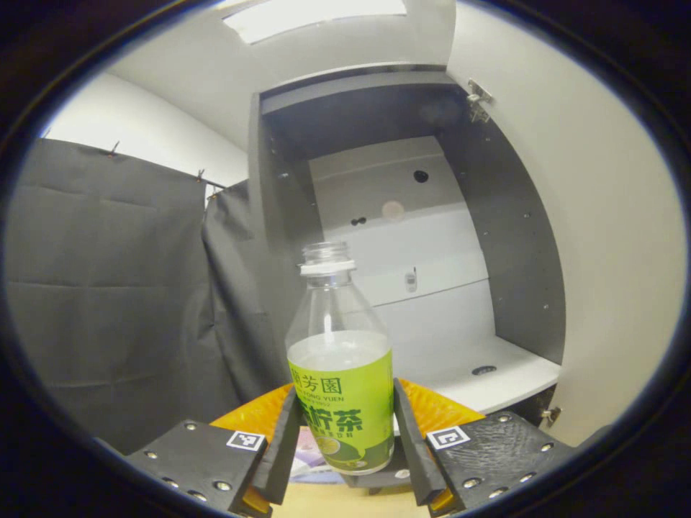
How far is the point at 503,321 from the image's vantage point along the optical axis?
411mm

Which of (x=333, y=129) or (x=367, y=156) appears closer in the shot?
(x=333, y=129)

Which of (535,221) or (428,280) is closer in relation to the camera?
(535,221)

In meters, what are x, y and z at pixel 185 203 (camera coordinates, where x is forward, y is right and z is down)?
(0.988, -0.860, -0.342)

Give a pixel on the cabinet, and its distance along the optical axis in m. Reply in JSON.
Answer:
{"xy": [384, 238], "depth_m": 0.529}

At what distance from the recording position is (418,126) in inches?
18.83

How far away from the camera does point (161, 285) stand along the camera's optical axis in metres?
0.731

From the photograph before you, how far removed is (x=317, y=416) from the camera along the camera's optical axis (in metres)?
0.098

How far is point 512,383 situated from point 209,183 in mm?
1681

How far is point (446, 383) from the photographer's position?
33.0 cm

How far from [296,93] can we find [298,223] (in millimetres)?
297

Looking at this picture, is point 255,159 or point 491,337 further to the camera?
point 491,337

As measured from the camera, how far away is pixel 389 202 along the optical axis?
21.25 inches

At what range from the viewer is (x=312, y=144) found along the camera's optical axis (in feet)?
1.633

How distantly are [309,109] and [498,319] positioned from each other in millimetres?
649

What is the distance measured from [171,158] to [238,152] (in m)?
1.081

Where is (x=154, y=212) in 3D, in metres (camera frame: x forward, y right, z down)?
(0.784, -0.896, -0.254)

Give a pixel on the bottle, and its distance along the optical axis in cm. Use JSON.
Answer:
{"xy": [341, 375], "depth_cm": 9.6}

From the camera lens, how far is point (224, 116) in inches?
71.12
